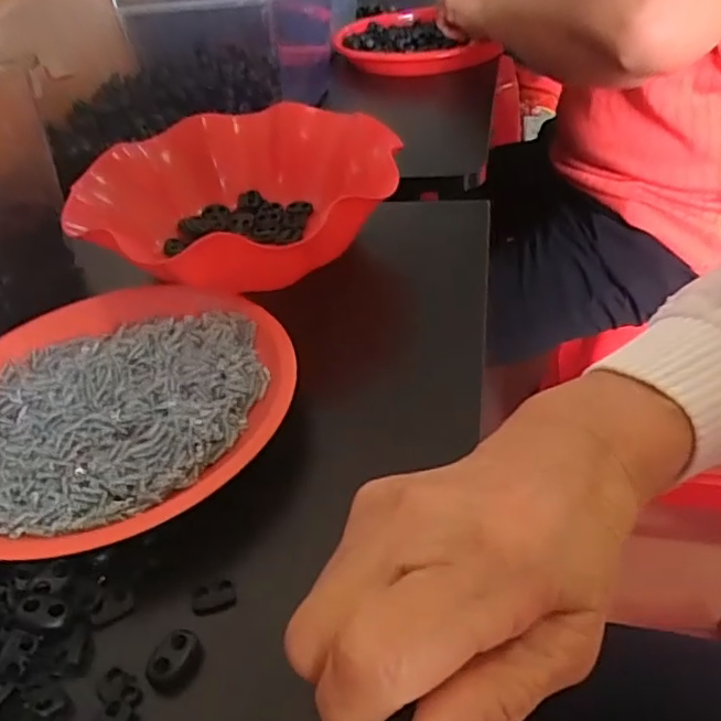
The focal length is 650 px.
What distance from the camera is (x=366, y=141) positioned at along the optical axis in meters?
0.491

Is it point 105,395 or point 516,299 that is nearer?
point 105,395

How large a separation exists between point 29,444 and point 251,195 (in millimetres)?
285

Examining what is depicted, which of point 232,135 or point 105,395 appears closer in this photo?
point 105,395

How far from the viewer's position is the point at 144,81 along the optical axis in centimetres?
72.9

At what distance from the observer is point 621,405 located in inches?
9.12

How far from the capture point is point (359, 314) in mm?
510

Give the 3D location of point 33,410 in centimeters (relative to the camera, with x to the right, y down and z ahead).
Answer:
(-17.9, 2.7, 35.7)

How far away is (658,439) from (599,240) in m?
0.642

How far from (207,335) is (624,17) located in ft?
1.408

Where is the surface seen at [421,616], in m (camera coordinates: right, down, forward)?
(0.015, 0.061, 0.156)

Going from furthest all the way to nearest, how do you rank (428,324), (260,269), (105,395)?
(428,324) → (260,269) → (105,395)

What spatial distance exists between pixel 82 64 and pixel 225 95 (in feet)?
0.726

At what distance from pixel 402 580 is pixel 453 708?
3.2cm

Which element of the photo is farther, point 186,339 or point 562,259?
point 562,259

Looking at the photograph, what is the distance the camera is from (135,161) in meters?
0.519

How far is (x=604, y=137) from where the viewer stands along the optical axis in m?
0.803

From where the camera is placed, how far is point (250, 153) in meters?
0.539

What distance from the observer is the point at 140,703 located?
24.1 cm

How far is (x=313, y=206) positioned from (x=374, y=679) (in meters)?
0.433

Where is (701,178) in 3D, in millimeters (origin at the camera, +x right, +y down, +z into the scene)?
(384, -205, 733)

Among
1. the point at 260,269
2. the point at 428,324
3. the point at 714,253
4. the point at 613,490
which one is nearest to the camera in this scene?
the point at 613,490

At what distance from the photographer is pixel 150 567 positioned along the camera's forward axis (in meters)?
0.285
